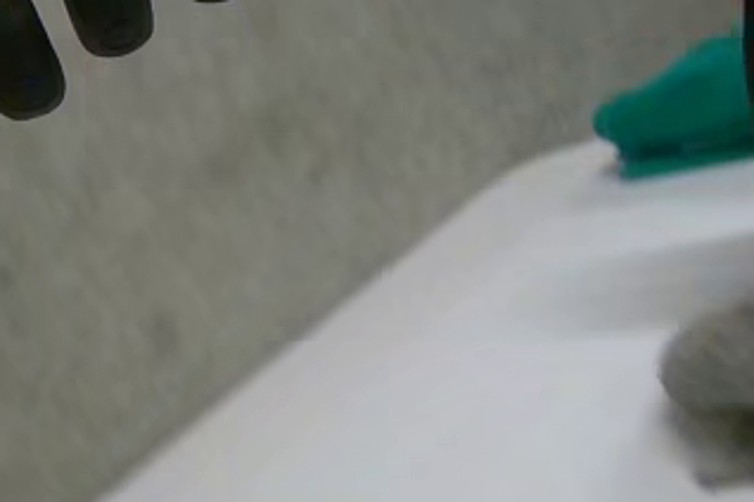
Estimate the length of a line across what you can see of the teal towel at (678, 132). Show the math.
True size ≈ 6.9 cm
Opposite edges: (665, 72), (686, 169)
Size in the image = √((686 - 665)² + (169 - 72)²) = 99 px
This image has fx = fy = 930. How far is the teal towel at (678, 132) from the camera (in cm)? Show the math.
Depth = focal length · true size / size in the image = 930 · 6.9 / 99 = 64.8 cm
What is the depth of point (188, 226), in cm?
73.3
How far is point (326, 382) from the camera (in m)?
0.64
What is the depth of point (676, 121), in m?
0.64
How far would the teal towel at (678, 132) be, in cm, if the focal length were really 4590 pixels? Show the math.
Depth = focal length · true size / size in the image = 4590 · 6.9 / 99 = 319.9 cm
